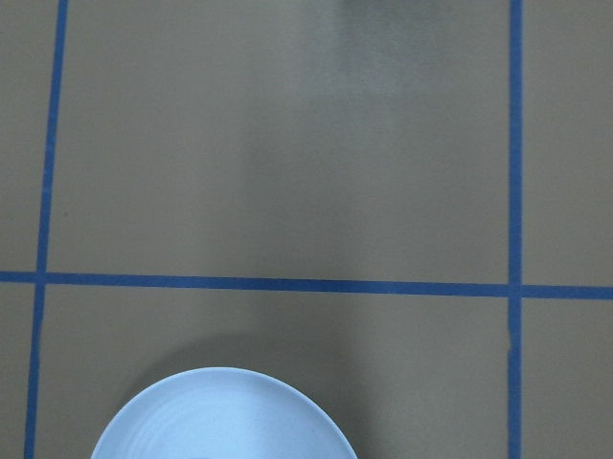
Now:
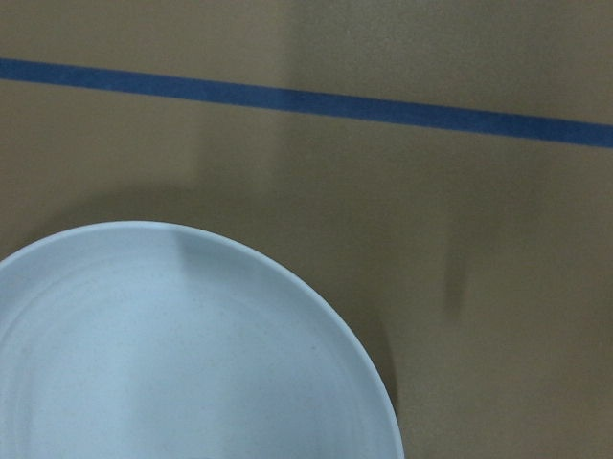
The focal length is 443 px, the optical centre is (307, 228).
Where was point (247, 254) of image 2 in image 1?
[269, 379]
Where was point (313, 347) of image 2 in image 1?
[313, 431]
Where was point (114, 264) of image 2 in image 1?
[194, 391]
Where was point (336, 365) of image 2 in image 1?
[327, 441]
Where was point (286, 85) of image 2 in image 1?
[283, 276]
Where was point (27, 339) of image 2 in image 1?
[144, 442]
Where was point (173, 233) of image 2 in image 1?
[227, 371]
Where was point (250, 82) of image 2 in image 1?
[263, 276]
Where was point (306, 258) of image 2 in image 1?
[305, 375]
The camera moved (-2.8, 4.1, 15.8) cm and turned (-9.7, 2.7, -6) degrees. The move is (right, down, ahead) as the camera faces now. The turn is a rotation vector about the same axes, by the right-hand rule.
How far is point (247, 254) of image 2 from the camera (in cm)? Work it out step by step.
In image 1: (269, 379)
Lens distortion: small
Corrected for the turn = (269, 379) rotated by (9.7, -2.7, 6) degrees = (239, 294)
Disparity in y = 294 - 254 = 40 px
Pixels from centre = 294 - 228 = 66 px
Depth = (focal length * move down - pixels from centre * move ahead) / disparity = (443 * 4.1 - 66 * 15.8) / 40 = (1816.3 - 1042.8) / 40 = 773.5 / 40 = 19.3 cm
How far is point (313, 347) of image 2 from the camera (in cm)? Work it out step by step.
In image 1: (313, 431)
Lens distortion: small
Corrected for the turn = (313, 431) rotated by (9.7, -2.7, 6) degrees = (276, 345)
Disparity in x = 276 - 313 = -37 px
Pixels from centre = 276 - 307 = -31 px
Depth = (focal length * move right - pixels from centre * move ahead) / disparity = (443 * (-2.8) - (-31) * 15.8) / (-37) = (-1240.4 - (-489.8)) / (-37) = -750.6 / (-37) = 20.3 cm
